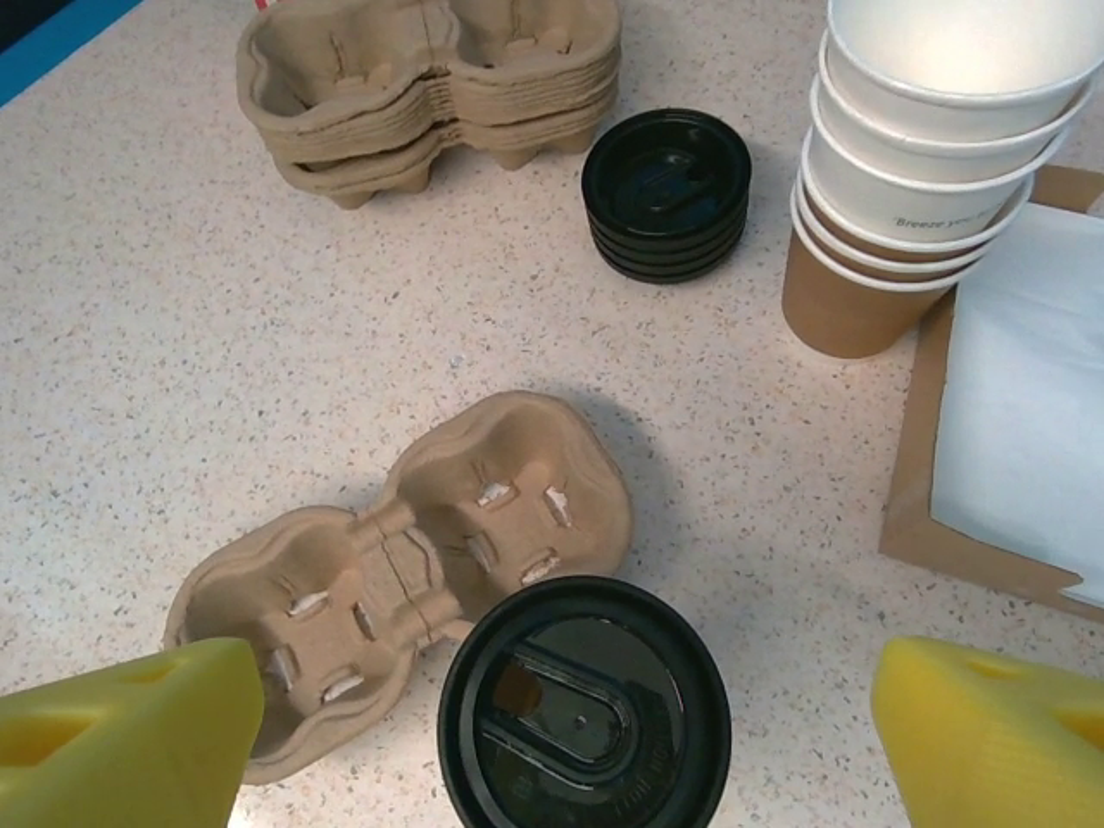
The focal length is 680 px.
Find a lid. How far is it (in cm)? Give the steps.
Position in the image: (583, 716)
Endpoints: (442, 702), (727, 702)
Apparent span = 727 - 442 = 285 px
True span ≈ 8.6 cm
Depth = focal length * true span / apparent span = 680 * 8.6 / 285 = 20.5 cm
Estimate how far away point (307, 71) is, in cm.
40.5
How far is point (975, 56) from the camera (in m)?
0.210
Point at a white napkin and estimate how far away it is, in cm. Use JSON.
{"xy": [1018, 487], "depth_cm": 30.3}
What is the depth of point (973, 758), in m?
0.072
